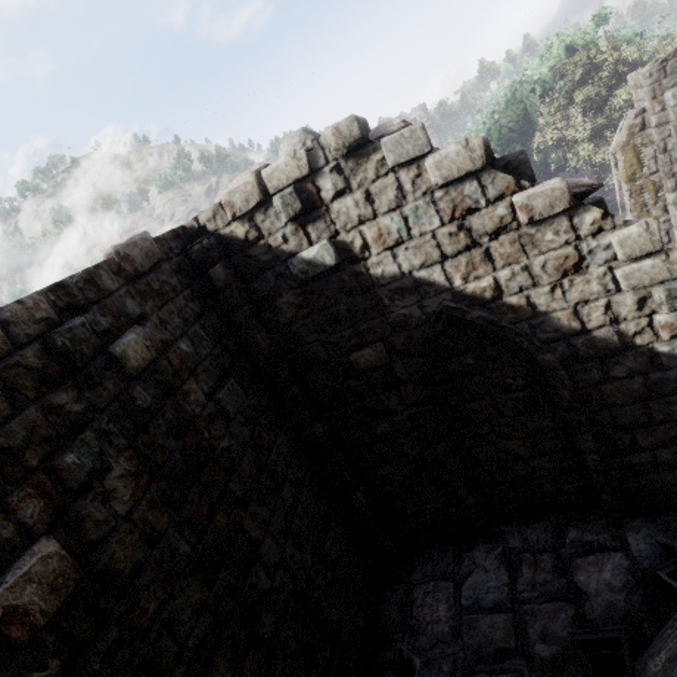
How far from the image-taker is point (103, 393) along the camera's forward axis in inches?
163

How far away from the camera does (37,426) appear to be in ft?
11.2

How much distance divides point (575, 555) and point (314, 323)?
207 inches

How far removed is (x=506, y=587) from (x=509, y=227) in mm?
5295

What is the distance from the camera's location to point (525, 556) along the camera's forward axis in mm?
7577

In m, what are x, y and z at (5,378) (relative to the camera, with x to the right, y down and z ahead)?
(-2.48, 0.29, 3.31)

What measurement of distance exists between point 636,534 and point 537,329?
137 inches

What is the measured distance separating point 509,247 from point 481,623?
536 centimetres

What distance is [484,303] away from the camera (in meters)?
6.57

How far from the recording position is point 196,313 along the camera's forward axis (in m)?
6.13

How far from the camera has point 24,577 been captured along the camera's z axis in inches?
113

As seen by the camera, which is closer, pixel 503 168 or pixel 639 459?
pixel 503 168

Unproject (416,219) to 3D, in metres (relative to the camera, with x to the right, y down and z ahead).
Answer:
(1.00, -1.55, 6.33)

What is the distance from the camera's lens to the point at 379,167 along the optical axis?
20.3 feet

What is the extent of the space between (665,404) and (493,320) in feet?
8.72

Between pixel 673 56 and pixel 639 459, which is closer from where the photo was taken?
pixel 639 459

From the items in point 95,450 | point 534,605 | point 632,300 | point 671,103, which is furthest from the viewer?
point 671,103

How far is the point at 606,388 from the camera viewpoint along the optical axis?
6.84 m

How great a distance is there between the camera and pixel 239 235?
6.75 meters

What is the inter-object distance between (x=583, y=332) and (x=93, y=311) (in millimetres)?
6006

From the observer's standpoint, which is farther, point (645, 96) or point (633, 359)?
point (645, 96)

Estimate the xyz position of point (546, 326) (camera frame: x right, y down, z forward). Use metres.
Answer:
(2.77, -0.15, 6.60)

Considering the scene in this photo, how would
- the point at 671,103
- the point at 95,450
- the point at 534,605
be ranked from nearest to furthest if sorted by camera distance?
the point at 95,450
the point at 534,605
the point at 671,103
